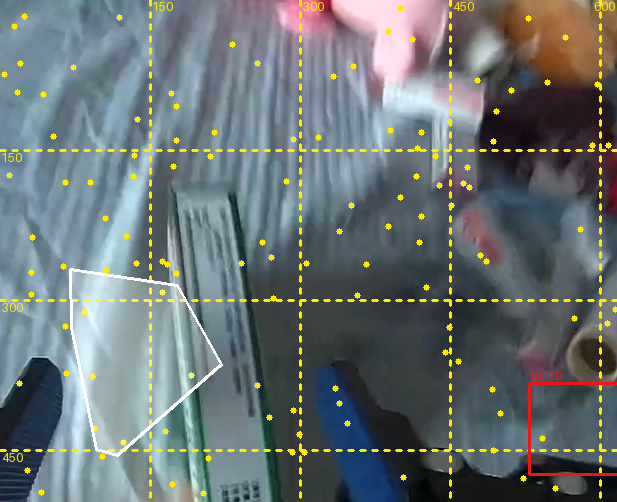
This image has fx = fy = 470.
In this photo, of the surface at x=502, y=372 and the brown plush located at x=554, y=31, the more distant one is the brown plush located at x=554, y=31.
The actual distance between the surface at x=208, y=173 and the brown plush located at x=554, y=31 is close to 0.32 m.
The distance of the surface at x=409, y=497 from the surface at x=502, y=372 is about 0.22 m.
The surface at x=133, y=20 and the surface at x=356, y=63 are 0.16 m apart.
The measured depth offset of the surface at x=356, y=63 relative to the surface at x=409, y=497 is 0.25 m.
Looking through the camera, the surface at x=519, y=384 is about 0.27 m away.
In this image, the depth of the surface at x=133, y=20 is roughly 0.26 m.
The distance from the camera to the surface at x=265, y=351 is 0.21 m.
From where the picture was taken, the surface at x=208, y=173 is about 0.24 m away.
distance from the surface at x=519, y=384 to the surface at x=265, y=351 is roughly 0.17 m
